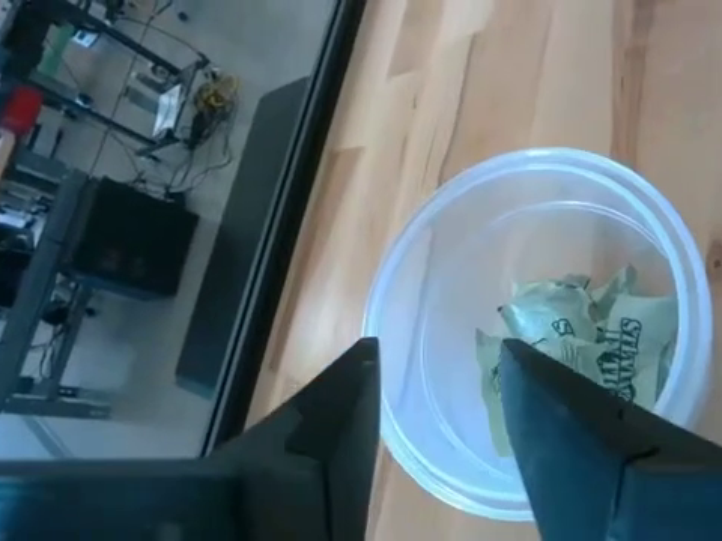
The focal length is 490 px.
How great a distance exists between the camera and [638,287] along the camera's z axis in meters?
0.187

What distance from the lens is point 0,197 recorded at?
8.781 ft

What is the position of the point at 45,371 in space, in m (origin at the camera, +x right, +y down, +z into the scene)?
(-1.739, 0.564, 2.809)

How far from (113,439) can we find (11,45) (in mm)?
2037

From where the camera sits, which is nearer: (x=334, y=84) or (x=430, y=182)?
(x=430, y=182)

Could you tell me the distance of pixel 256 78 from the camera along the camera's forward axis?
259.4 centimetres

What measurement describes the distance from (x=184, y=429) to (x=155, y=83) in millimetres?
2245

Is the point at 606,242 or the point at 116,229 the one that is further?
the point at 116,229

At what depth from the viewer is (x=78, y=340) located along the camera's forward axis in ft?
10.769

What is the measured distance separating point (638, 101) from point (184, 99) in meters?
3.100

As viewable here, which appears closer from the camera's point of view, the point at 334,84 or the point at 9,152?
the point at 334,84

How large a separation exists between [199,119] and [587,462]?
10.574 ft

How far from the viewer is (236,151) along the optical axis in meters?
2.499

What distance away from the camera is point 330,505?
2.43 inches

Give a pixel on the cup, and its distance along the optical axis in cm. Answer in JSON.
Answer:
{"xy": [456, 301], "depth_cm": 18.0}

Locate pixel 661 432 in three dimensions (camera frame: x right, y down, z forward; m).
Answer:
(0.040, 0.022, 0.062)

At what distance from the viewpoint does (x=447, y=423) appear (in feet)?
0.521

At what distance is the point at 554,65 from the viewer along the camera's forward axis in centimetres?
25.5
